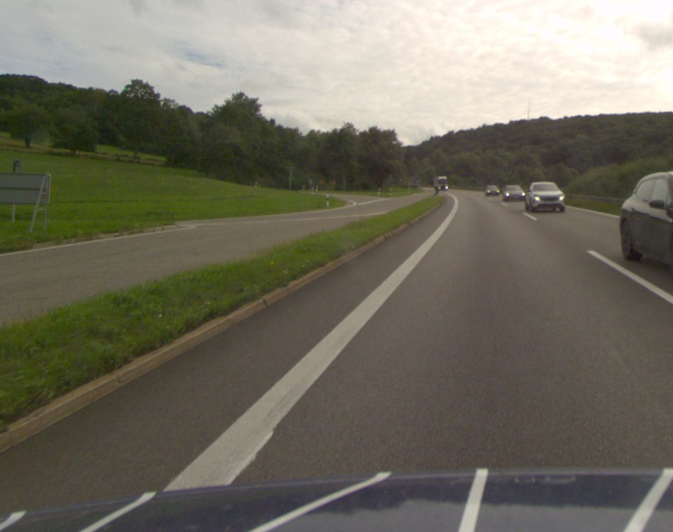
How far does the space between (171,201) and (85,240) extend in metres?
22.8

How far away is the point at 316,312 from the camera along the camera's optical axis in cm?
811

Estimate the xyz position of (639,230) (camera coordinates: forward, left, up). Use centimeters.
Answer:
(893, -537, 56)

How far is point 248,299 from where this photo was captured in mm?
8094

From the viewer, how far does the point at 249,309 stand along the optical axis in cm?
785

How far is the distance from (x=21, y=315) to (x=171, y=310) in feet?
9.60

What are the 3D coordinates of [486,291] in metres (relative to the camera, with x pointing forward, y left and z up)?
(8.60, -2.40, -0.43)

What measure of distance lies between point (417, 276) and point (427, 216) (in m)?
19.4

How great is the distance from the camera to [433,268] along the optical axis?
11.5 m

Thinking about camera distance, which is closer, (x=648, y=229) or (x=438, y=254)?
(x=648, y=229)

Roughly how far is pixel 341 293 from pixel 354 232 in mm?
9032

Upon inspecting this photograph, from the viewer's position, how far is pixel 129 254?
16200mm

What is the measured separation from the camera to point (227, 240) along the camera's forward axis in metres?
19.0

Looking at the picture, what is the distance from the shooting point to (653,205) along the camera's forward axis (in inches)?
381

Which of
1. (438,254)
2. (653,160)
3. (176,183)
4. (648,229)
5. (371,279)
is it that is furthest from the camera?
(176,183)

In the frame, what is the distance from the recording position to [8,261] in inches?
619

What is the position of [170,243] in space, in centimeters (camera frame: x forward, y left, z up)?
(1871, 465, 78)

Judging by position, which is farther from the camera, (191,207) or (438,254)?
(191,207)

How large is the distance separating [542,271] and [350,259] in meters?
4.47

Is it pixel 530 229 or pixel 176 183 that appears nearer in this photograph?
pixel 530 229

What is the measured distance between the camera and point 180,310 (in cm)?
741

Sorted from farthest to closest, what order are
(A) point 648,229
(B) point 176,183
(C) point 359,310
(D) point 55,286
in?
(B) point 176,183, (D) point 55,286, (A) point 648,229, (C) point 359,310

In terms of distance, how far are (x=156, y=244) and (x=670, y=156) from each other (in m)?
25.3
